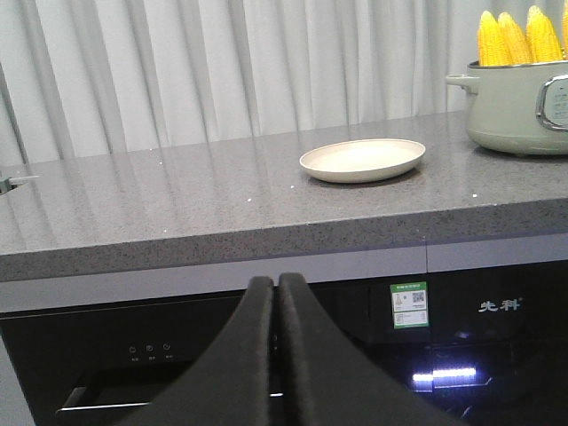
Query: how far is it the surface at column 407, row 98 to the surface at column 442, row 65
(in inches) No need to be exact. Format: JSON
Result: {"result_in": 4}
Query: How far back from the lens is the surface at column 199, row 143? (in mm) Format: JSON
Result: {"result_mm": 1186}
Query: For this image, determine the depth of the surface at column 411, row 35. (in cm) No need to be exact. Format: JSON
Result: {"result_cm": 105}
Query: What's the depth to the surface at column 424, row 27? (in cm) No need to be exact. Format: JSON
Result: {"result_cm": 103}
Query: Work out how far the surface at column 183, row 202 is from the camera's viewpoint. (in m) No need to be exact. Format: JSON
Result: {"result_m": 0.69}
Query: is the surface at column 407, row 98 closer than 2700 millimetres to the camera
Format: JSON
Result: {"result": true}
